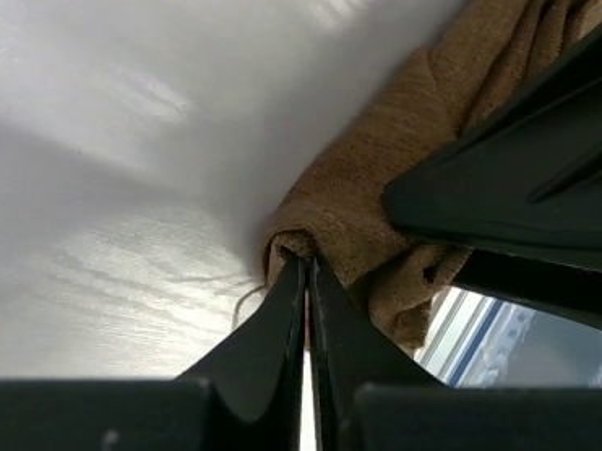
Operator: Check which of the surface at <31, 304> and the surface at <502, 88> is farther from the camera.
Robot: the surface at <502, 88>
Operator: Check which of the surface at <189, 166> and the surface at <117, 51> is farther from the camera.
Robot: the surface at <189, 166>
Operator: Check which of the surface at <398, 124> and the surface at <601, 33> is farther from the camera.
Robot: the surface at <398, 124>
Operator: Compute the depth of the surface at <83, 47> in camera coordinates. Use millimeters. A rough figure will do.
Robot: 113 millimetres
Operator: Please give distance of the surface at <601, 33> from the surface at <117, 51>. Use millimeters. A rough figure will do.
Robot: 102 millimetres
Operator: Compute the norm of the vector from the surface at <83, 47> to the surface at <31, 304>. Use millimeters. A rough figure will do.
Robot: 53 millimetres
